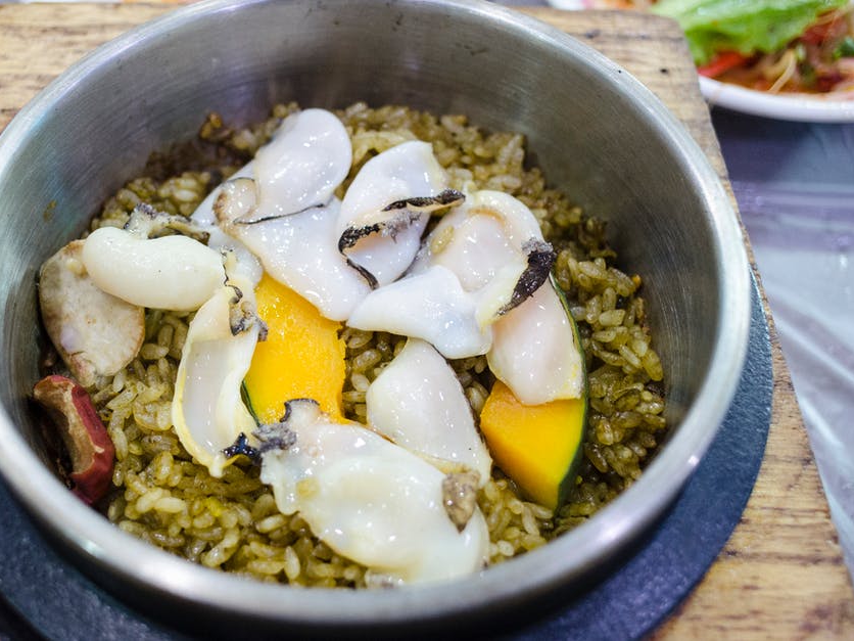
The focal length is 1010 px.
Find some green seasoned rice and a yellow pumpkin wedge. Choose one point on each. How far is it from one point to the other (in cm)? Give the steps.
Green seasoned rice: pixel (243, 501), depth ≈ 19.9 cm
Yellow pumpkin wedge: pixel (294, 355), depth ≈ 20.9 cm
Difference in the image plane ≈ 3.0 cm
Depth difference = 20.9 − 19.9 = 1.0 cm
Distance = √(difference in the image plane² + depth difference²) = √(3.0² + 1.0²) = 3.2 cm
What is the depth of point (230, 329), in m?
0.201
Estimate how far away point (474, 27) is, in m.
0.240
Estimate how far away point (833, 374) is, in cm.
29.0
